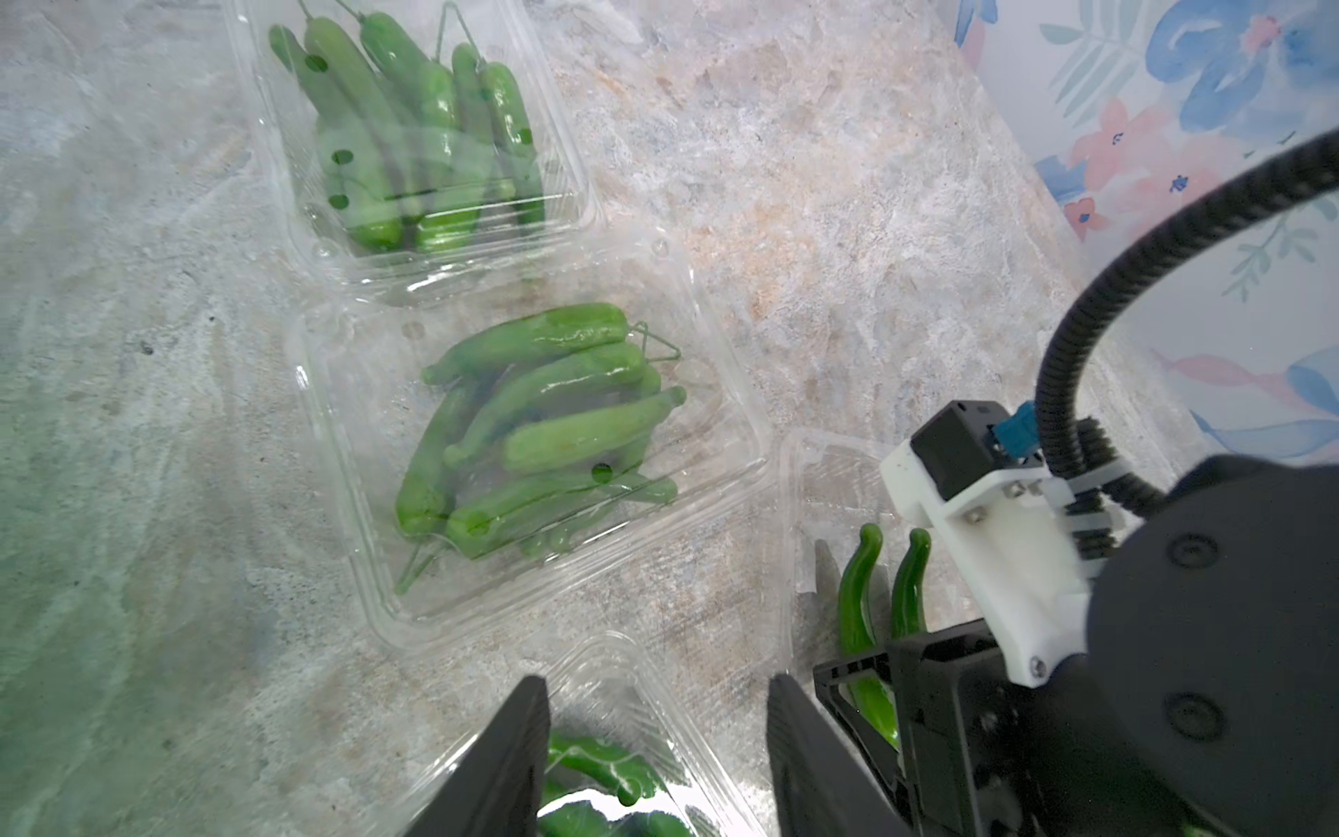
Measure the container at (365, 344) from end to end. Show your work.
Real size: about 21.4 cm
Edge pixels: (329, 484), (737, 364)
Apparent size = sqrt((737 - 329)^2 + (484 - 364)^2) = 425 px
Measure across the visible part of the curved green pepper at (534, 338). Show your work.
Real size: about 9.6 cm
Edge pixels: (429, 366), (624, 315)
Apparent size = sqrt((624 - 429)^2 + (366 - 315)^2) = 202 px
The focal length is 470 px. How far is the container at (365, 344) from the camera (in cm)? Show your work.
Depth = focal length * real size / apparent size = 470 * 21.4 / 425 = 23.7 cm
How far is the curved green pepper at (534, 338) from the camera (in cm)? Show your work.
Depth = focal length * real size / apparent size = 470 * 9.6 / 202 = 22.3 cm
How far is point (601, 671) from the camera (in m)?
0.216
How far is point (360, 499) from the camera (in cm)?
21.0
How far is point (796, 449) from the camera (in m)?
0.276
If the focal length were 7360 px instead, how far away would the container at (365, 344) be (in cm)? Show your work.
Depth = focal length * real size / apparent size = 7360 * 21.4 / 425 = 370.6 cm
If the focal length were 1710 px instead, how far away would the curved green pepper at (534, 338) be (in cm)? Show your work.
Depth = focal length * real size / apparent size = 1710 * 9.6 / 202 = 81.3 cm
